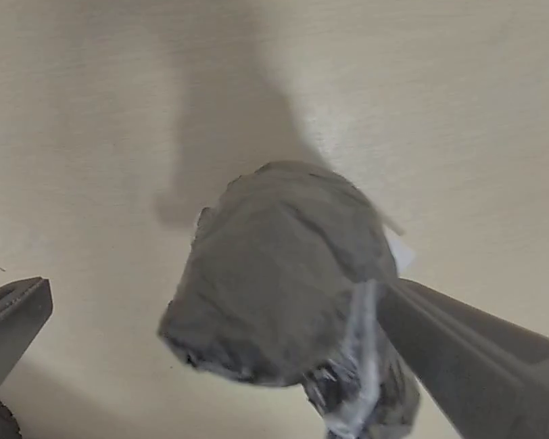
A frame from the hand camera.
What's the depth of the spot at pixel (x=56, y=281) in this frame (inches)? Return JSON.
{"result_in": 10.1}
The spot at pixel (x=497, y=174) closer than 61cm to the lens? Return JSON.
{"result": true}
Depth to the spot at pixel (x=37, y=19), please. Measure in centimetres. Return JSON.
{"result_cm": 16.0}
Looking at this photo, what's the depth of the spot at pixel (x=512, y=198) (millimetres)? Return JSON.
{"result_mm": 260}
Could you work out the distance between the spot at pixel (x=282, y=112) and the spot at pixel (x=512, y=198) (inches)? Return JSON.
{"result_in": 7.7}
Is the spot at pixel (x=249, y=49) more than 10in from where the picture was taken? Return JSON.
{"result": false}
